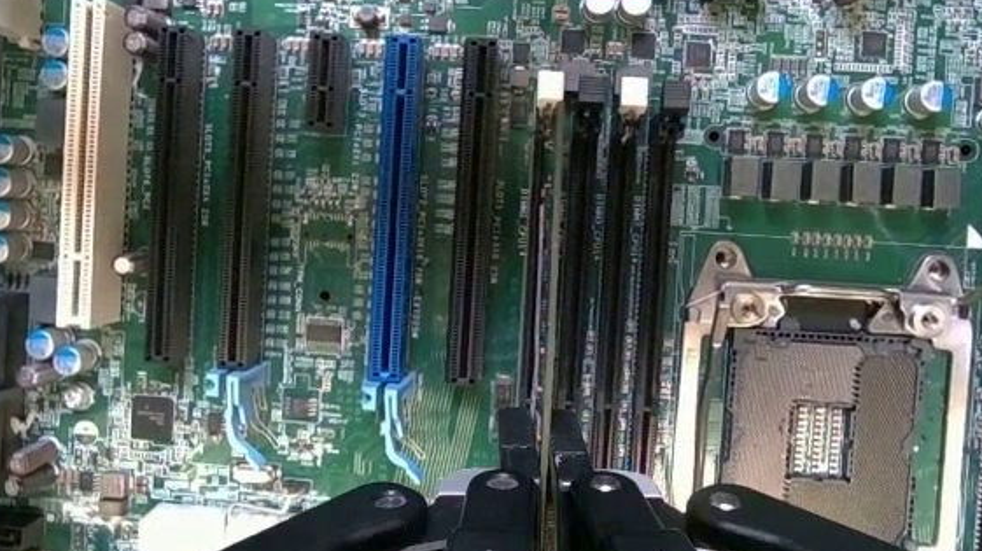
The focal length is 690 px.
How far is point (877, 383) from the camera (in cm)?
18.0
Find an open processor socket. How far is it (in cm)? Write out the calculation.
Position in the image: (818, 411)
Endpoints: (680, 393), (969, 409)
Size in pixels = √((969 - 680)² + (409 - 393)²) = 289 px
Real size ≈ 7.6 cm
Distance from the camera = focal length × real size / size in pixels = 690 × 7.6 / 289 = 18.1 cm
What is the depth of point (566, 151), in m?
0.182
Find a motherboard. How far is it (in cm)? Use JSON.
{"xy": [326, 296], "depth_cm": 18.9}
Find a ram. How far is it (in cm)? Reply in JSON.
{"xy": [541, 296], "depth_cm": 18.4}
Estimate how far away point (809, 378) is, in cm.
18.1
